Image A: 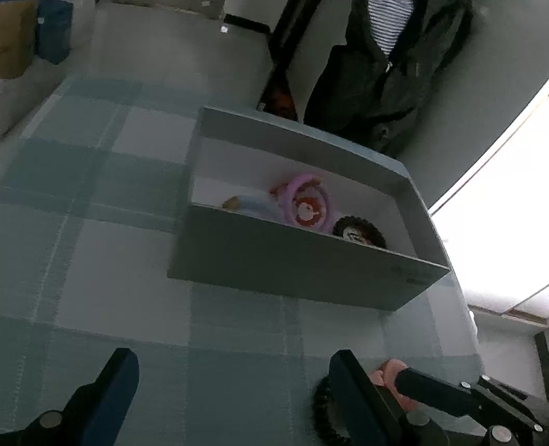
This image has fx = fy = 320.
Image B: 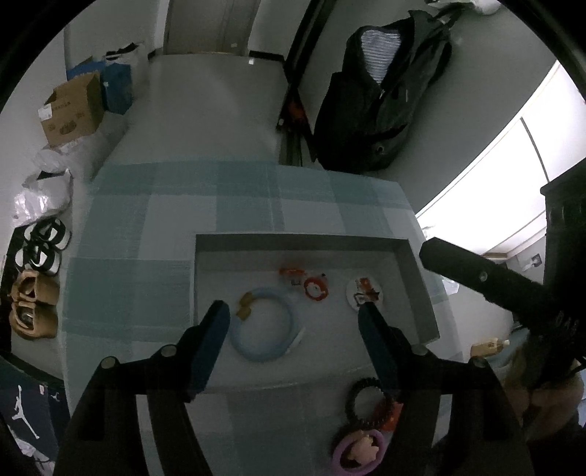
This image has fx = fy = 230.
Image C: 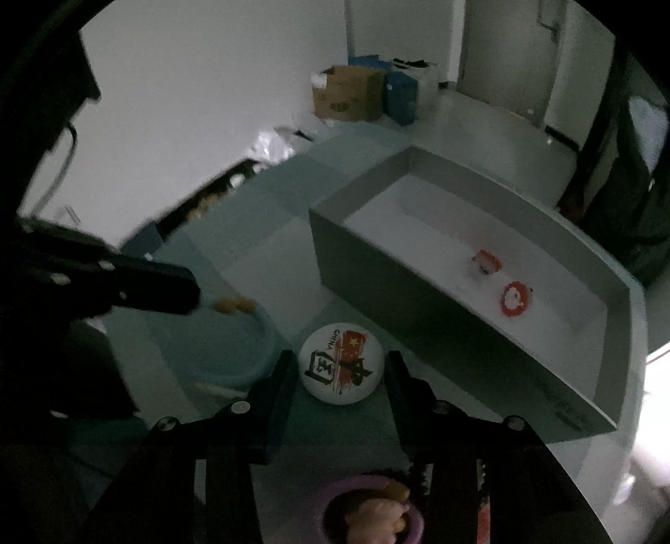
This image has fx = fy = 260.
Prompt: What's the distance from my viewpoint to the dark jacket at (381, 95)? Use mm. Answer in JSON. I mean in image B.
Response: {"answer_mm": 341}

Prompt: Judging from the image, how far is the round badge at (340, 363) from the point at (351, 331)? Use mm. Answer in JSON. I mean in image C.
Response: {"answer_mm": 16}

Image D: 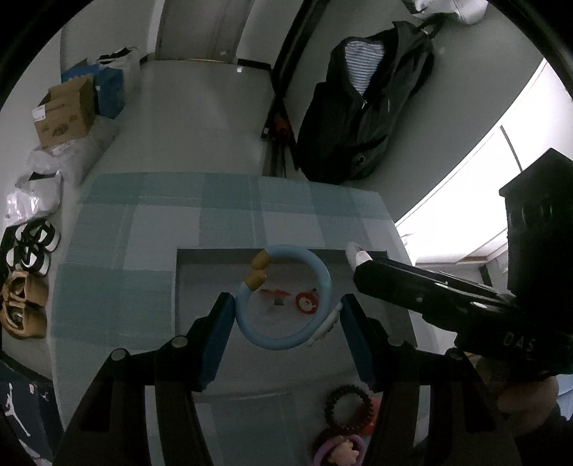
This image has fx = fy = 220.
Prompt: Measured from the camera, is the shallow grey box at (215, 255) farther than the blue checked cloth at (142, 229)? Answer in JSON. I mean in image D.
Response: {"answer": false}

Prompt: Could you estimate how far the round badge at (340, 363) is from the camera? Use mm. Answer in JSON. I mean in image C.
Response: {"answer_mm": 116}

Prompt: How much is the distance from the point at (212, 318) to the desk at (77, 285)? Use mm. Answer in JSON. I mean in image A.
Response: {"answer_mm": 79}

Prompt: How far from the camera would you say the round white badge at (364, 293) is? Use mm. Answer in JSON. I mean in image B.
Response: {"answer_mm": 213}

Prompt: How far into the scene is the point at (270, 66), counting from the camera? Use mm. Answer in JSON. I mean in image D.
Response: {"answer_mm": 1704}

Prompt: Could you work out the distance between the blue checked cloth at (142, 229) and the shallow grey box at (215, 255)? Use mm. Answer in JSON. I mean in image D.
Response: {"answer_mm": 103}

